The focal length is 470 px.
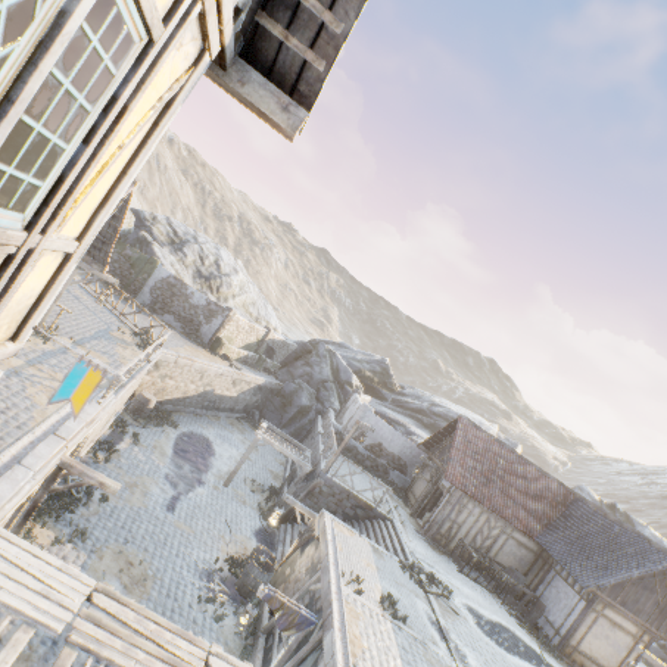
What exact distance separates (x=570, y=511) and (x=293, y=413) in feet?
62.2

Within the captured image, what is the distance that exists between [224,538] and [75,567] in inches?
454

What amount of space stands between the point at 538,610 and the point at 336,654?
15180 mm

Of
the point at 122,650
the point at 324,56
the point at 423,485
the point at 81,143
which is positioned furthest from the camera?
the point at 423,485

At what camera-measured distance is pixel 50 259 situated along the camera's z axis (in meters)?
3.42

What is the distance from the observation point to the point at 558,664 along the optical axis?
1828 centimetres

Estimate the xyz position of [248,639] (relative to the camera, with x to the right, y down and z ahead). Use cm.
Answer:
(-256, 916, 1376)

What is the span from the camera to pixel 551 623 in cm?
2025

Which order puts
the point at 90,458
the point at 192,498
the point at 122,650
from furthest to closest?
the point at 192,498 > the point at 90,458 > the point at 122,650

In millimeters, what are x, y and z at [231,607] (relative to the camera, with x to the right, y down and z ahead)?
(-3225, 8690, 14601)

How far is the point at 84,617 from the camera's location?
6.55m

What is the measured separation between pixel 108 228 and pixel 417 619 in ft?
50.2

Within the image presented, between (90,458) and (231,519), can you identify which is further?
(231,519)

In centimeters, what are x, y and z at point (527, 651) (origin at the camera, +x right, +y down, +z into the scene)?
(722, 1189, 1748)

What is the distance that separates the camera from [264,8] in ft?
13.2

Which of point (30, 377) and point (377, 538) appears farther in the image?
point (377, 538)

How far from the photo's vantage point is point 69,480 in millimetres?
14314

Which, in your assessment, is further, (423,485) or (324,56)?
(423,485)

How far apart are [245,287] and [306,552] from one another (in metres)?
32.2

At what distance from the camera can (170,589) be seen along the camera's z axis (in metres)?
13.6

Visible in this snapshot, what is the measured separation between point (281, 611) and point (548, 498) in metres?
19.1

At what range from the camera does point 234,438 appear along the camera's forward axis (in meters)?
29.7

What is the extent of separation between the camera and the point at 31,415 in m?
11.0
